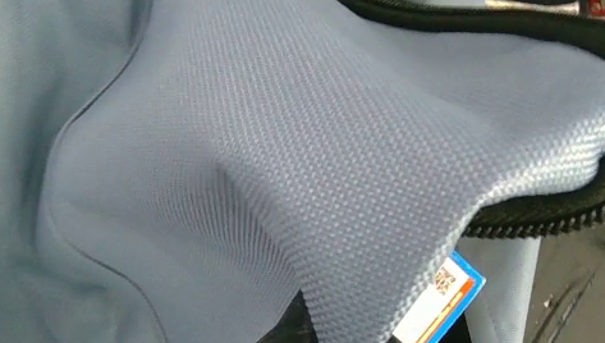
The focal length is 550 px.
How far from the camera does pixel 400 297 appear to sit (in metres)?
0.086

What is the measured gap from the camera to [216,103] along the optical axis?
5.08 inches

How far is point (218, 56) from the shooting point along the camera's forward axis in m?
0.138

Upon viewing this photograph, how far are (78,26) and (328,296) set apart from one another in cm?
16.6

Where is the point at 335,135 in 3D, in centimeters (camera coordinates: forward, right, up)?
(10.6, 0.7, 0.7)

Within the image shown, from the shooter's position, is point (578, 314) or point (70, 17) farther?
point (578, 314)

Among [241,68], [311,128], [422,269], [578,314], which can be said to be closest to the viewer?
[422,269]

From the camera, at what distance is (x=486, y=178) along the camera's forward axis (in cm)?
8.9

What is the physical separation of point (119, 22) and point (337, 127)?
0.135 m

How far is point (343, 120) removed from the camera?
10.8 cm

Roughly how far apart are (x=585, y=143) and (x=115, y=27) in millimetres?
173

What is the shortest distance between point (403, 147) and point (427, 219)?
1.5cm

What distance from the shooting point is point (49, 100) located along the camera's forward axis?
212mm

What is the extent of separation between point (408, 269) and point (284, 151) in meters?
0.036

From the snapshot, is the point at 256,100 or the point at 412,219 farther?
the point at 256,100

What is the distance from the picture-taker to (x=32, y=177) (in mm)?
211

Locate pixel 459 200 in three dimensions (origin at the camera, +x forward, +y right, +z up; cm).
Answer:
(8.9, 2.6, -0.5)

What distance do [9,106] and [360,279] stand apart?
172mm

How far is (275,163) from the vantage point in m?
0.109

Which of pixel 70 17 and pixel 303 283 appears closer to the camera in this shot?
pixel 303 283

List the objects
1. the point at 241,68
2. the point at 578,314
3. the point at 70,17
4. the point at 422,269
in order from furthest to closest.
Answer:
the point at 578,314 > the point at 70,17 > the point at 241,68 > the point at 422,269

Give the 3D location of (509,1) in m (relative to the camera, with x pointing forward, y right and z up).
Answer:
(0.201, 0.075, 0.061)

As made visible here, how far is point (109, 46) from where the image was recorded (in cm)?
21.2
